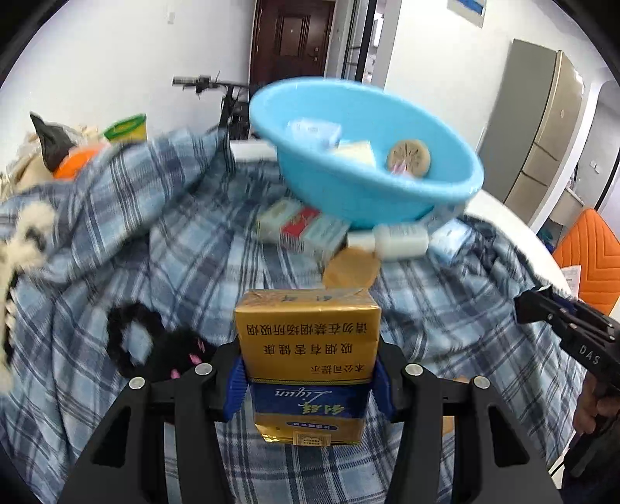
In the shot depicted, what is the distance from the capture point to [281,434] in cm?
9.6

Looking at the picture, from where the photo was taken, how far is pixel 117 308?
13.5cm

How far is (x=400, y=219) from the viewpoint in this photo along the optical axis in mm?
246

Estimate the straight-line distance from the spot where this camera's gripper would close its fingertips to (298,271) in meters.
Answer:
0.109

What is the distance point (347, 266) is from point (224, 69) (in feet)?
8.613

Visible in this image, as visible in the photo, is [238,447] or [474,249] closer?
[238,447]

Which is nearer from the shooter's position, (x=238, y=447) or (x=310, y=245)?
(x=238, y=447)

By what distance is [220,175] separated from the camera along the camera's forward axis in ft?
1.049

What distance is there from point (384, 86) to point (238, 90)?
3.188ft

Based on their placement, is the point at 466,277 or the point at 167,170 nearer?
the point at 167,170

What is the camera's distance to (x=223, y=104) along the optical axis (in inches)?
31.02

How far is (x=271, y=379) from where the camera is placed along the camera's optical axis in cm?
8.6

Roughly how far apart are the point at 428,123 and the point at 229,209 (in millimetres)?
342

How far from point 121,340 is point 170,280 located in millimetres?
69

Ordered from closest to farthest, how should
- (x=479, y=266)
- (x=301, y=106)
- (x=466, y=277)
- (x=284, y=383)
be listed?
(x=284, y=383), (x=466, y=277), (x=479, y=266), (x=301, y=106)

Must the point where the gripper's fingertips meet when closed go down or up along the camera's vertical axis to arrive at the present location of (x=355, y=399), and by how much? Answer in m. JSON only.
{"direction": "down", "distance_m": 0.024}

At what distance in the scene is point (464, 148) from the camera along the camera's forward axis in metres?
0.260

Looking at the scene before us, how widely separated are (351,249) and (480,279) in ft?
0.530

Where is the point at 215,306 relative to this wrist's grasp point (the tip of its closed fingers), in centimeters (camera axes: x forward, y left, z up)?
(6.6, 8.3, -0.4)

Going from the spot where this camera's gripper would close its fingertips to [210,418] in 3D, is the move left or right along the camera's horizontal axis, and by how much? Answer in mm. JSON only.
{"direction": "left", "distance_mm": 30}

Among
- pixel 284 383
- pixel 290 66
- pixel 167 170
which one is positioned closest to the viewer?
pixel 284 383

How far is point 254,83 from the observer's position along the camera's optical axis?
3.110 m

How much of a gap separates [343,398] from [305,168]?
197 mm

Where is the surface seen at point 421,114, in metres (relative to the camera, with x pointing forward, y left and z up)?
(0.316, -0.191, 0.249)

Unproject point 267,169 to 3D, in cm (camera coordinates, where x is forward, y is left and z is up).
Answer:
(37.4, 7.0, 15.4)

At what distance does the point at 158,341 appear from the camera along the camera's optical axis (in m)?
0.120

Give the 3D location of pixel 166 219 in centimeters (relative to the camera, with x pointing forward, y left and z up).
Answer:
(20.0, 14.0, 4.1)
